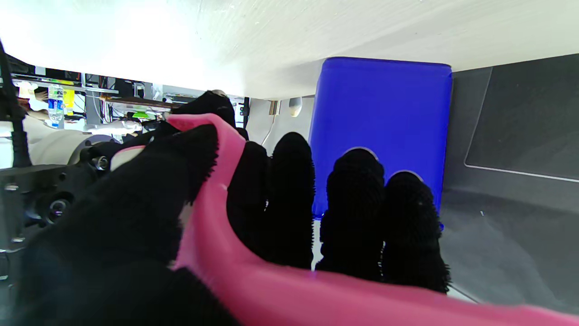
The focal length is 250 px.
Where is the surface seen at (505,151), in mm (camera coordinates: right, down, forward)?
(348, -29, 383)

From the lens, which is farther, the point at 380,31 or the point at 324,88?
the point at 324,88

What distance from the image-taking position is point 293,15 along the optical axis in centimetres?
24.9

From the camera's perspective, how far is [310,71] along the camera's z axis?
45.5 cm

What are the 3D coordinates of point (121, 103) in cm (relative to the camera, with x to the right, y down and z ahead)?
(-142.2, -58.5, 217.3)

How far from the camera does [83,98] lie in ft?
6.015

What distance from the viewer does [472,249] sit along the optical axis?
16.04 inches

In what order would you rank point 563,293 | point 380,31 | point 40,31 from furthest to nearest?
1. point 40,31
2. point 563,293
3. point 380,31

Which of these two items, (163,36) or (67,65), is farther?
(67,65)

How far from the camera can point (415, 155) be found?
0.367 meters

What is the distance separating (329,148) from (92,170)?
291 mm

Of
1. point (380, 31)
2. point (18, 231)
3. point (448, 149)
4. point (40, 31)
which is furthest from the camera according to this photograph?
point (448, 149)

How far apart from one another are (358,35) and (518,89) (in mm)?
293

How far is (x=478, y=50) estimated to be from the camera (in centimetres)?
29.1

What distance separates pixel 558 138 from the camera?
331mm

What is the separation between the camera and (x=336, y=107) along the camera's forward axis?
0.371 m

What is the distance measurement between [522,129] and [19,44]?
86.2cm

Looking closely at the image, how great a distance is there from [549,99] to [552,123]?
34mm

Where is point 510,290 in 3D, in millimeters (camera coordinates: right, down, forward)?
(336, 179, 359)

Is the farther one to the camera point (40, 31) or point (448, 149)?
point (448, 149)

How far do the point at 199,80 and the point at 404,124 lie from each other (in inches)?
20.29

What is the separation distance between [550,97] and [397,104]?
21.0 centimetres

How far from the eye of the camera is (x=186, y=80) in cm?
66.3
